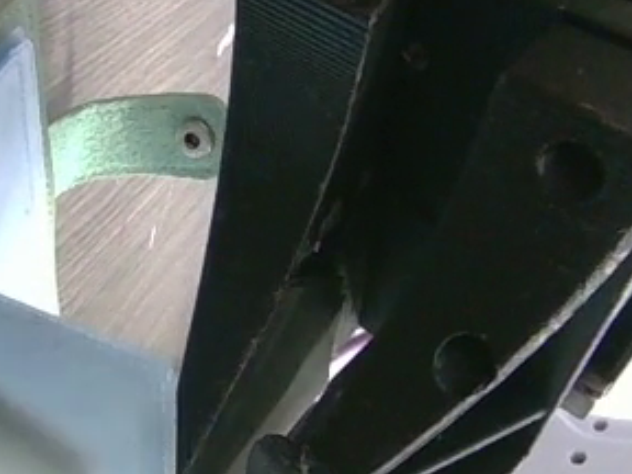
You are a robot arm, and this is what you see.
**Question:** From the camera, how far is the spot at (604, 303)? Answer in inches. Digits only.
**Answer:** 6

**Question:** Is it more than 3 inches from the camera to the spot at (312, 426)?
**Answer:** Yes.

**Question:** Which one is more distant from the lens: the spot at (97, 323) or the spot at (73, 222)?
**Answer:** spot at (97, 323)

**Question:** When you look at this picture and think about how far things are from the camera, which would you say is nearer, the spot at (139, 156) or the spot at (170, 334)?
**Answer:** spot at (139, 156)

**Question:** Compute the depth of the spot at (325, 433) in camera coordinates. Answer in inches. Digits only.
**Answer:** 6

**Question:** What's the straight distance from the spot at (97, 323) over to the spot at (604, 303)? Answer in inches. Digits only.
**Answer:** 8

